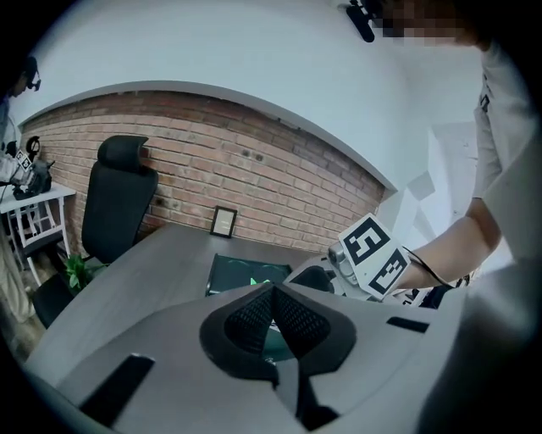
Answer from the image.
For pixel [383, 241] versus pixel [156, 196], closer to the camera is pixel [383, 241].
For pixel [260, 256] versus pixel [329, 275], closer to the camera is pixel [329, 275].
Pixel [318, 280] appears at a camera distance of 0.20 metres.
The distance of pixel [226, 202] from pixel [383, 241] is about 0.66 metres.
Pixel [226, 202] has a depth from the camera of 0.66 metres.
